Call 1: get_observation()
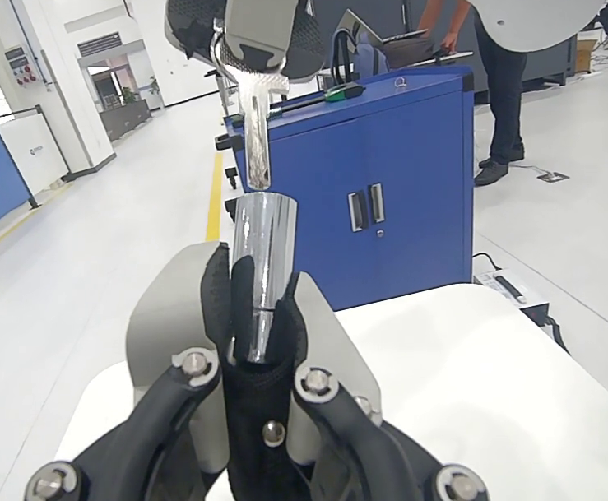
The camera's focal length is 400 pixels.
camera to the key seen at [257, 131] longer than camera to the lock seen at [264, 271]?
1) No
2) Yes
2) Yes
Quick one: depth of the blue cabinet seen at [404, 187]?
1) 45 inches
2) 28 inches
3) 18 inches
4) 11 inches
1) 45 inches
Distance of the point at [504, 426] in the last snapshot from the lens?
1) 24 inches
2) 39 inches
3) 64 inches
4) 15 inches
4) 15 inches
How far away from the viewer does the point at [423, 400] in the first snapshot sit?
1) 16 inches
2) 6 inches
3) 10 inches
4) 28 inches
1) 16 inches
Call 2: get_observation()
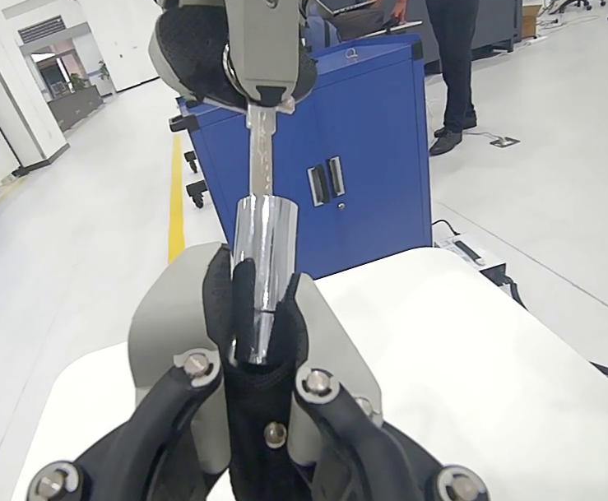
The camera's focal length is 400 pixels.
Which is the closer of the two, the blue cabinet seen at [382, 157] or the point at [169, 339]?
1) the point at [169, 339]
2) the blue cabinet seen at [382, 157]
1) the point at [169, 339]
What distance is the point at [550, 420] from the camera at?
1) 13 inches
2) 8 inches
1) 13 inches
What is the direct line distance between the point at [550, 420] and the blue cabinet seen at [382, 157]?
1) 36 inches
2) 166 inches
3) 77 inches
1) 36 inches
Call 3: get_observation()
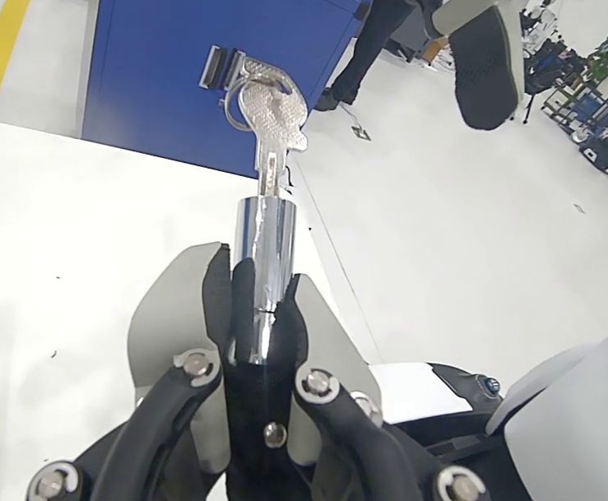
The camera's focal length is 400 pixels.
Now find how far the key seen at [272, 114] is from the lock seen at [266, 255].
2 inches
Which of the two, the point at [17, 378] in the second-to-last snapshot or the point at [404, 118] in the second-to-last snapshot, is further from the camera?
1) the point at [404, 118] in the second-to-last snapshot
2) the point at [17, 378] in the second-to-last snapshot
2) the point at [17, 378] in the second-to-last snapshot
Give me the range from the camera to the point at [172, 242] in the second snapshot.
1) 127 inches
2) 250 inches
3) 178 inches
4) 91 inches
4) 91 inches
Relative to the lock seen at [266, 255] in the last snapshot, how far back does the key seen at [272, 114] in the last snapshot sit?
1 inch
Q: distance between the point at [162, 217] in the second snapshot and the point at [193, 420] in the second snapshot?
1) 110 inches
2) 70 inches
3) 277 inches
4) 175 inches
1) 110 inches
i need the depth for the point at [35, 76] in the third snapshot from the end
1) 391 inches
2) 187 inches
2) 187 inches
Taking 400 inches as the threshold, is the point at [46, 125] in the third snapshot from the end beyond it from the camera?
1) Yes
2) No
2) No
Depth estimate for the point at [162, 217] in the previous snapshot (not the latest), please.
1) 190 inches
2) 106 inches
2) 106 inches
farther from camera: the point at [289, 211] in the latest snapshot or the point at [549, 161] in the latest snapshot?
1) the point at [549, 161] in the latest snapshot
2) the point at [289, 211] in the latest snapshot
1) the point at [549, 161] in the latest snapshot
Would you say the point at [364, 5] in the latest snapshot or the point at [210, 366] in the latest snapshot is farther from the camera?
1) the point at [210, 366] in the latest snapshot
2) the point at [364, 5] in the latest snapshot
2) the point at [364, 5] in the latest snapshot
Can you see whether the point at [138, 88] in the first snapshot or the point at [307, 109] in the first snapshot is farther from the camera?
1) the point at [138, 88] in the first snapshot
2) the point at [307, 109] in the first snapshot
1) the point at [138, 88] in the first snapshot
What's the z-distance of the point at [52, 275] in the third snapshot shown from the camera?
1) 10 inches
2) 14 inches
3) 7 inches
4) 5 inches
2) 14 inches
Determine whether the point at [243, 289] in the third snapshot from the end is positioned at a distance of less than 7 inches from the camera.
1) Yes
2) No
1) Yes
